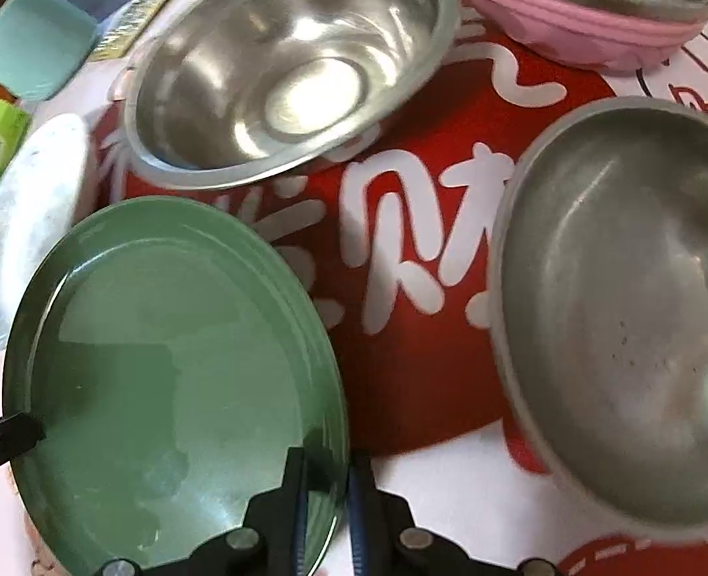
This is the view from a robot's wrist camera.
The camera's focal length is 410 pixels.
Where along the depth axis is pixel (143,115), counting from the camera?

15.5cm

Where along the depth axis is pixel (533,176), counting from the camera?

8.6cm

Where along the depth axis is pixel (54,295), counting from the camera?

15.3cm

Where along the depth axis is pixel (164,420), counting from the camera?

13.8cm

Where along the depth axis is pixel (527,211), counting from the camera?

8.9cm

